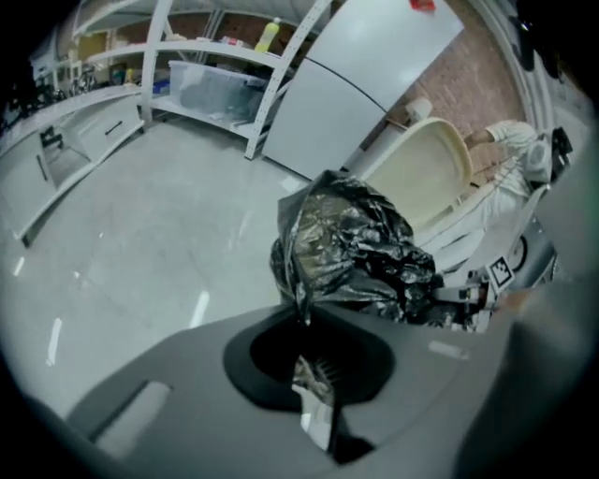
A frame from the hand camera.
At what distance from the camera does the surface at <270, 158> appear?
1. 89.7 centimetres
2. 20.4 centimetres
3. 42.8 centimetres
1

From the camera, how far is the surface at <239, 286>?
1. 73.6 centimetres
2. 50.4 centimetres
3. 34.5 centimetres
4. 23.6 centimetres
2

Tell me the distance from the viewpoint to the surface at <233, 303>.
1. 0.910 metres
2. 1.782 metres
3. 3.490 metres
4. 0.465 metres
4

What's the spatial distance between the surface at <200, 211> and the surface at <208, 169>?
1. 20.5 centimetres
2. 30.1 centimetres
2

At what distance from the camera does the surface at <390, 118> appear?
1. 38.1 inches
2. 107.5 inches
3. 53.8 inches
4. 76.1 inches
1

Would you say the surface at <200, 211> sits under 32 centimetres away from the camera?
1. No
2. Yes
1

